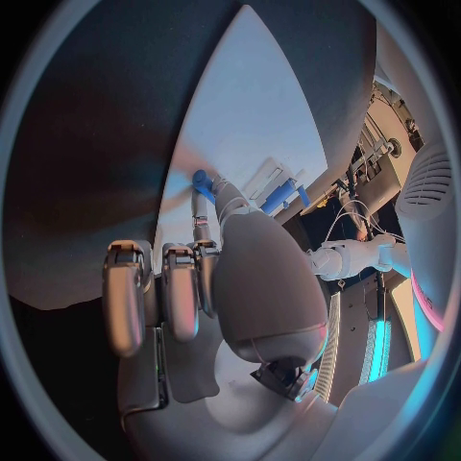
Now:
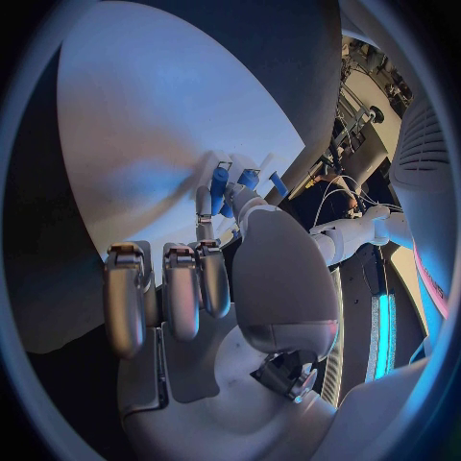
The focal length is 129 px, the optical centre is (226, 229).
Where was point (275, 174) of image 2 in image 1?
[301, 187]
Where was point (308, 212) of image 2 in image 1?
[319, 229]
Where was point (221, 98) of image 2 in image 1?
[289, 122]
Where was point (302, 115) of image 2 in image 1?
[331, 143]
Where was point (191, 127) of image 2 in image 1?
[267, 136]
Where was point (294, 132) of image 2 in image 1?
[323, 155]
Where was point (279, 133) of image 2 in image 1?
[313, 154]
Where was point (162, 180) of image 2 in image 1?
[235, 168]
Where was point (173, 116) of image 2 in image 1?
[261, 125]
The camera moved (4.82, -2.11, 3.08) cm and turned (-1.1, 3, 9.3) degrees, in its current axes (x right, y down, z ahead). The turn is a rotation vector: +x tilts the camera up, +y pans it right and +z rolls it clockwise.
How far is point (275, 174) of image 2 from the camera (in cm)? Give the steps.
In image 1: (301, 187)
Lens distortion: too large to triangulate
Estimated depth ≈ 23.9 cm
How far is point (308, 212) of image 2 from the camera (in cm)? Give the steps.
In image 1: (319, 229)
Lens distortion: too large to triangulate
Estimated depth ≈ 204.8 cm
